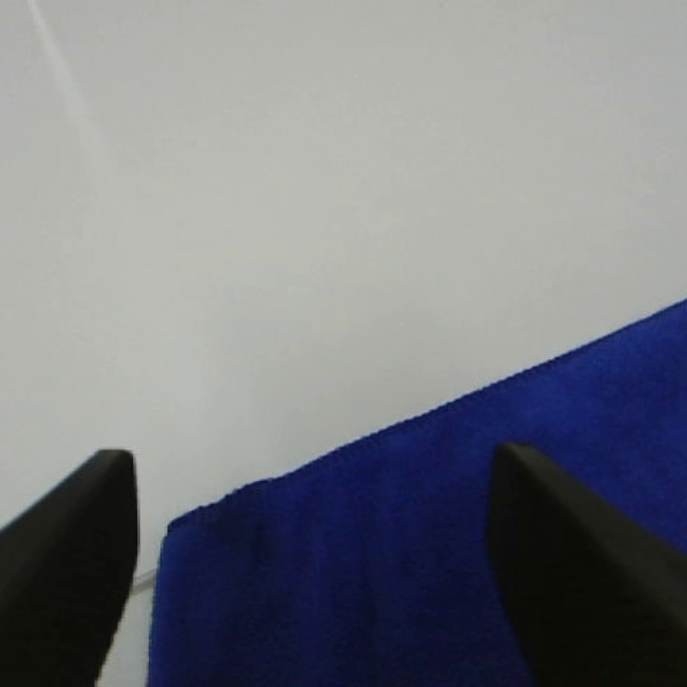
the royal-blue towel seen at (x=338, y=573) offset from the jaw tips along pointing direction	49 mm
